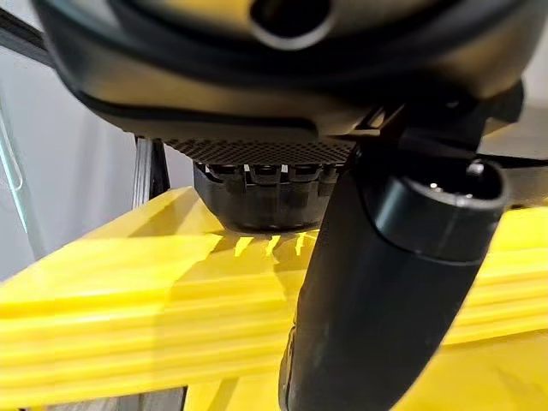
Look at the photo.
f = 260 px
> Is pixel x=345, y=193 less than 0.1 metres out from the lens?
yes
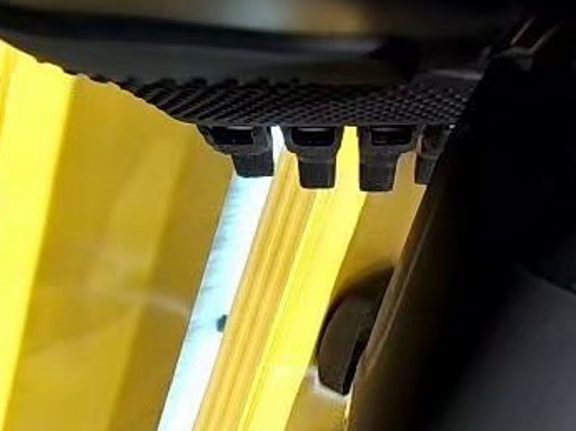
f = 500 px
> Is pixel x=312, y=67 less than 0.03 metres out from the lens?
no
